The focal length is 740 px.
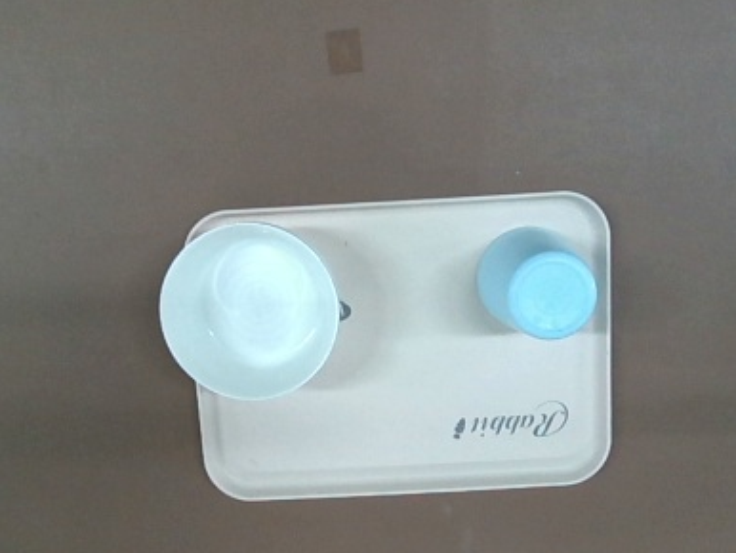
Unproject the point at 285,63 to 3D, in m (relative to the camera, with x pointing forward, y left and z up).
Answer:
(0.524, 0.058, 0.149)

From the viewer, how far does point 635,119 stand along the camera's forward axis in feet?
1.728

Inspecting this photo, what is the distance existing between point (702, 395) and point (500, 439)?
15.6 centimetres

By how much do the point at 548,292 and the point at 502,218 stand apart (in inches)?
3.86

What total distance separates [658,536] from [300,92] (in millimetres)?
434

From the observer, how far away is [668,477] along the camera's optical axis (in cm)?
56.1

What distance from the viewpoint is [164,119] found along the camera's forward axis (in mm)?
530

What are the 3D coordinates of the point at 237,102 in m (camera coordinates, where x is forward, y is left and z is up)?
(0.528, 0.093, 0.123)

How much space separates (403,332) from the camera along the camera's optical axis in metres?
0.548

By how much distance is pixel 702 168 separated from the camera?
0.531 metres

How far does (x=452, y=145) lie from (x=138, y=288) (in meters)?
0.253

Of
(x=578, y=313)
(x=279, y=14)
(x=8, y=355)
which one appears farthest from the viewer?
(x=8, y=355)

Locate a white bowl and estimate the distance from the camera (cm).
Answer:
(250, 311), 53.0 cm

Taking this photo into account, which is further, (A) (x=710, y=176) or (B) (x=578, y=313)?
(A) (x=710, y=176)

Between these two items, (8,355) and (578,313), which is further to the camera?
(8,355)

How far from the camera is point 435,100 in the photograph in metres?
0.526

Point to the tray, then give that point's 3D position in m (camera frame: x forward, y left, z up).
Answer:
(401, 447), at (0.559, -0.025, -0.130)

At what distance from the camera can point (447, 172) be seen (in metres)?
0.533

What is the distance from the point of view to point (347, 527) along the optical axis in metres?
0.569
